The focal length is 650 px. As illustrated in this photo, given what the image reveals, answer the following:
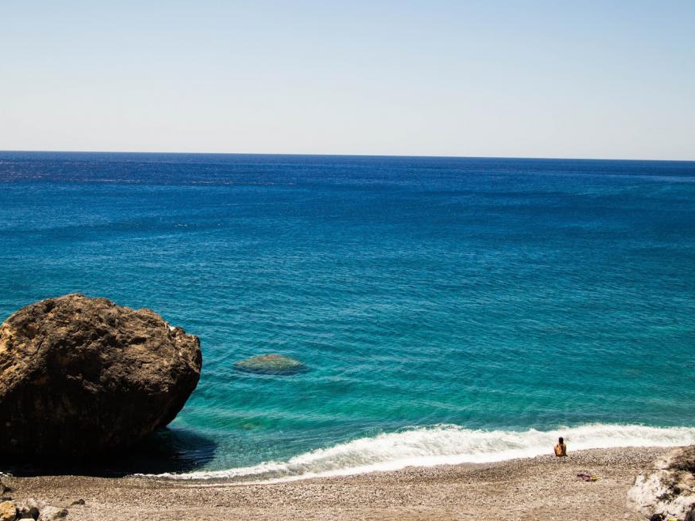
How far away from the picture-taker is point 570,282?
56.7 meters

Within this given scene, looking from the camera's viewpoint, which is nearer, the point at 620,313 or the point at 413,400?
the point at 413,400

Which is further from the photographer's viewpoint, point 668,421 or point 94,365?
point 668,421

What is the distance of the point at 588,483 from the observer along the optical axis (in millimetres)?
23847

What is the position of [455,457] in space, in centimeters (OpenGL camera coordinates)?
(451, -825, -2679)

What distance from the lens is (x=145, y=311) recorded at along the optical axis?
28111 millimetres

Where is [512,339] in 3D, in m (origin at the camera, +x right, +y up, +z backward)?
(10.41, -4.98, -40.65)

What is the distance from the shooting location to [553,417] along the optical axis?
30511 millimetres

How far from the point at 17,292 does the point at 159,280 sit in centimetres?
1079

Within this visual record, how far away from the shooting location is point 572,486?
23.6 metres

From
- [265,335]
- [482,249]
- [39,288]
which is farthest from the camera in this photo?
[482,249]

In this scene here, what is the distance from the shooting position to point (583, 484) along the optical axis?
23.8 meters

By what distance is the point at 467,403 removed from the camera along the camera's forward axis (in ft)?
104

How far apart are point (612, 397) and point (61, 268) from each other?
46.9 metres

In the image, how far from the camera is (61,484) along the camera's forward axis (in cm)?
2290

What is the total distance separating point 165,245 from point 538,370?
49.0 m

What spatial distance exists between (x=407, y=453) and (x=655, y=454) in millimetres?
10338

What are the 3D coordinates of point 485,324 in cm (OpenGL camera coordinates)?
(933, -437, -4358)

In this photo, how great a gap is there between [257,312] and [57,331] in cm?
2169

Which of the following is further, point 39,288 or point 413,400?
point 39,288

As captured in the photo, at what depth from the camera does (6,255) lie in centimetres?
6316

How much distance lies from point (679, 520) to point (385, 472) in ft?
33.9

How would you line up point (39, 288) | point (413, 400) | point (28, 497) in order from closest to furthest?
point (28, 497) → point (413, 400) → point (39, 288)
